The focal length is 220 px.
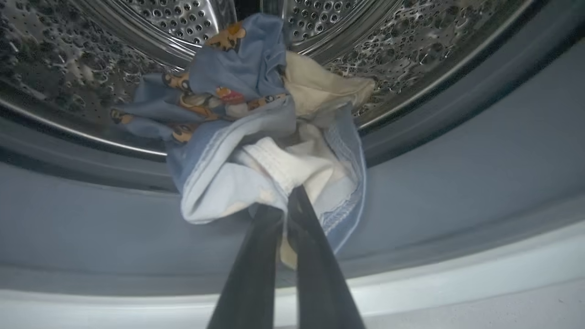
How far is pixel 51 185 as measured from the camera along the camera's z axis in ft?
0.425

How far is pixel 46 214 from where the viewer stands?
0.388 ft

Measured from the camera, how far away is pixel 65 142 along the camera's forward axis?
0.480ft
